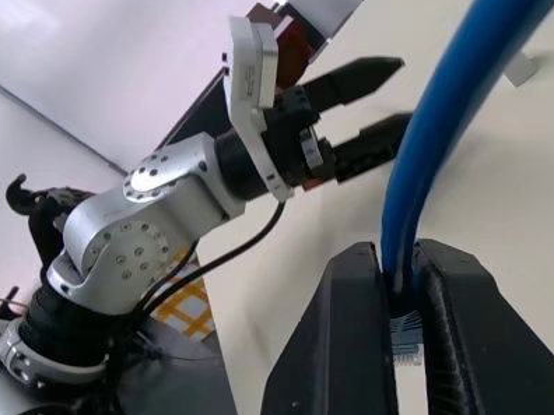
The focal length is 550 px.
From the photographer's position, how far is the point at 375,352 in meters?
0.066

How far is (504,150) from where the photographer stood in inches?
12.22

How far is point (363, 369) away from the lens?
0.208ft

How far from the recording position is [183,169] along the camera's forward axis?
0.342m

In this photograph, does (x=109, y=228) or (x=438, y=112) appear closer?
(x=438, y=112)

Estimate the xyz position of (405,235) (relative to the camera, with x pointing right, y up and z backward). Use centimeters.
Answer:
(1.8, -0.4, -7.8)

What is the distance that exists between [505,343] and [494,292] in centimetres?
1.0

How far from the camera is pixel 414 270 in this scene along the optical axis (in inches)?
3.39

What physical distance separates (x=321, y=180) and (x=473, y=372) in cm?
28.4

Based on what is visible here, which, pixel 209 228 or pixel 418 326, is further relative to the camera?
pixel 209 228

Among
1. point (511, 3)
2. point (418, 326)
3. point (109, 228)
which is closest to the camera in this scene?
point (511, 3)

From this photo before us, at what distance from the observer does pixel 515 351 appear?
64 millimetres

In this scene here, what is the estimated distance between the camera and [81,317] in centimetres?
35.3

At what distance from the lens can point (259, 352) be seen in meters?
0.389

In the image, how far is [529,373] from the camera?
2.40 inches

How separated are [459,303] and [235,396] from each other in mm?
337

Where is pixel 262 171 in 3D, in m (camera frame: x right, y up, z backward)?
(-0.008, 0.022, -0.330)

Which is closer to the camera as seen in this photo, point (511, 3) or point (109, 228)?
point (511, 3)

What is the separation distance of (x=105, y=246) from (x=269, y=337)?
0.428 ft

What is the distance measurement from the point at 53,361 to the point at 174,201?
0.128 metres

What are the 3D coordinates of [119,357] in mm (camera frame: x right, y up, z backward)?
(-105, -101, -382)

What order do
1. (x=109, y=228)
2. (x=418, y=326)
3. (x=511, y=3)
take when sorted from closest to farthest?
(x=511, y=3) → (x=418, y=326) → (x=109, y=228)

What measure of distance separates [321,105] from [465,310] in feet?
0.961
